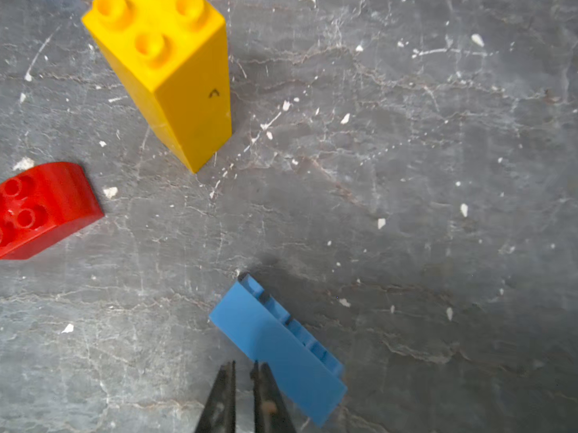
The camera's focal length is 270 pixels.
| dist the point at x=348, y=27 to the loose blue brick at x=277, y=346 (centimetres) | 17.9 |
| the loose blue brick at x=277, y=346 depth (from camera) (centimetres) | 10.4 |
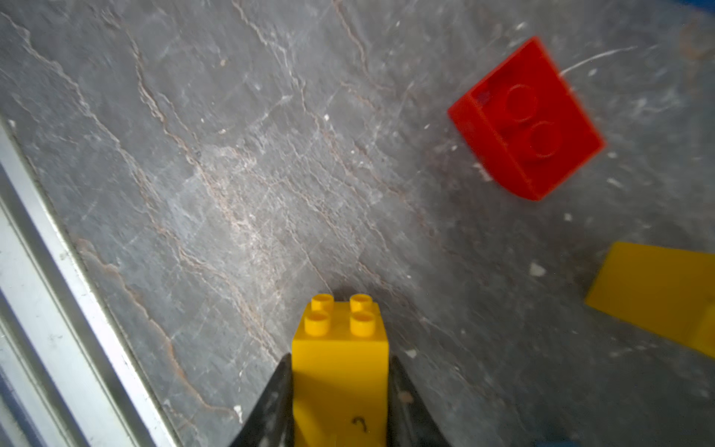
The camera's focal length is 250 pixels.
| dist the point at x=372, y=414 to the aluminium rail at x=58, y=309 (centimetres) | 15.7 |
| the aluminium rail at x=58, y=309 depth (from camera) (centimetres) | 12.2 |
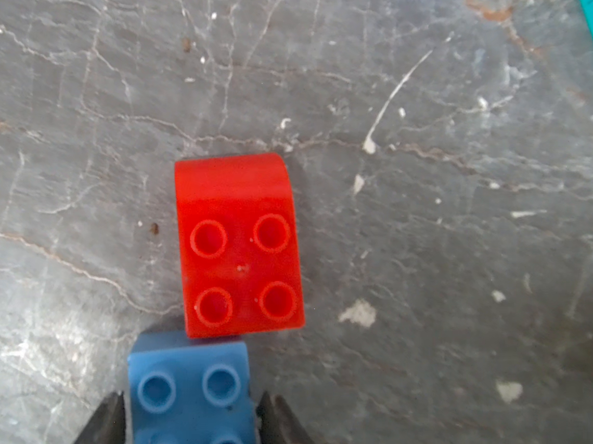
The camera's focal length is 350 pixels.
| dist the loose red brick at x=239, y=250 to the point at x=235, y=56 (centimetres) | 6.1 |
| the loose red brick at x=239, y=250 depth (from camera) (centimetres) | 9.0 |
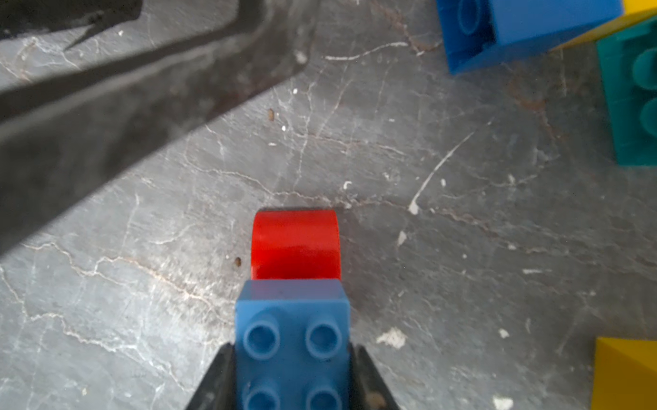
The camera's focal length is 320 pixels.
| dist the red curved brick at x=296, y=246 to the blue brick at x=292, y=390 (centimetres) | 4.0 |
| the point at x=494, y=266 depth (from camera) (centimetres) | 13.6 |
